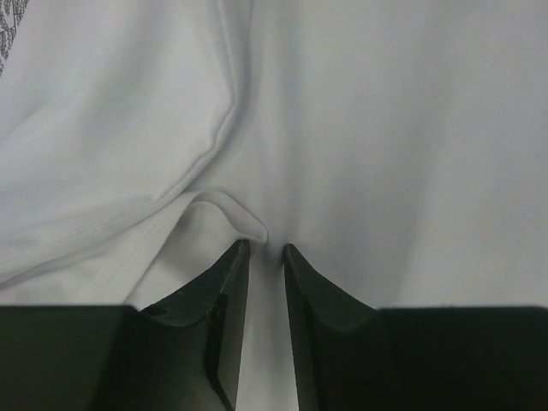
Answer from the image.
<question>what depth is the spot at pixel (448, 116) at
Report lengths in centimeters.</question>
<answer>13.6cm, roughly.</answer>
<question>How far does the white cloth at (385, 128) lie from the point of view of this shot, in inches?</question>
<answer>It's 5.5in away.</answer>
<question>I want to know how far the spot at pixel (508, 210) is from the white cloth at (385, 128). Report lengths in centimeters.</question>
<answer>About 6.5cm.</answer>
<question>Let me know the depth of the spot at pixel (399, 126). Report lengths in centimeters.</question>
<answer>The camera is 13.8cm from the spot at pixel (399, 126).</answer>
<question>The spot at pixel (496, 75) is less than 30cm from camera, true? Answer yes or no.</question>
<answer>yes</answer>
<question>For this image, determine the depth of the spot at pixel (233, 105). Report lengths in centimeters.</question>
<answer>The camera is 13.6cm from the spot at pixel (233, 105).</answer>
